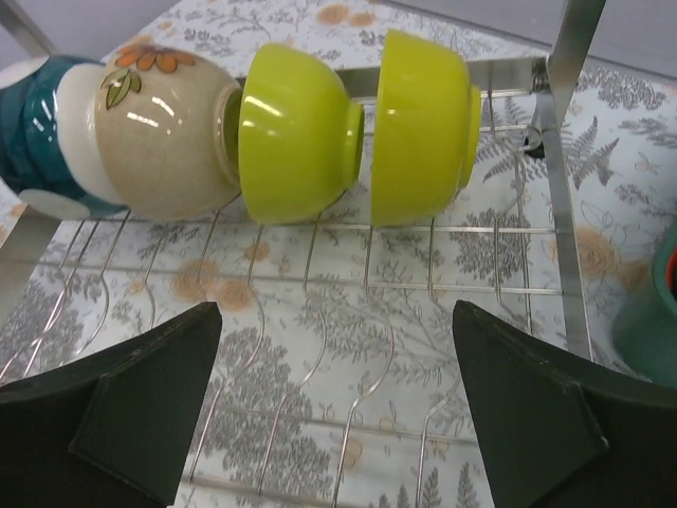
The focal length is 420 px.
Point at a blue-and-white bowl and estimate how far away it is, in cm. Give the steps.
Pixel: (50, 159)
Opposite edges: (41, 57), (67, 219)
Size in the image = sqrt((67 - 41)^2 + (219 - 57)^2) = 164 px
Real size ≈ 10.3 cm
Distance = focal length * real size / size in the image = 420 * 10.3 / 164 = 26.4 cm
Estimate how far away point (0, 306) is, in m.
0.283
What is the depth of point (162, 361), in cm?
10.1
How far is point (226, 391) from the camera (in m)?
0.282
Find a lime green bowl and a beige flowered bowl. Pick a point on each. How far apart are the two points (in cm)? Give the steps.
Lime green bowl: at (302, 126), depth ≈ 22.2 cm
Beige flowered bowl: at (167, 105), depth ≈ 23.1 cm
Offset across the image ≈ 7.8 cm
Depth offset = 23.1 - 22.2 = 0.9 cm
Distance = sqrt(offset across the image^2 + depth offset^2) = sqrt(7.8^2 + 0.9^2) = 7.9 cm
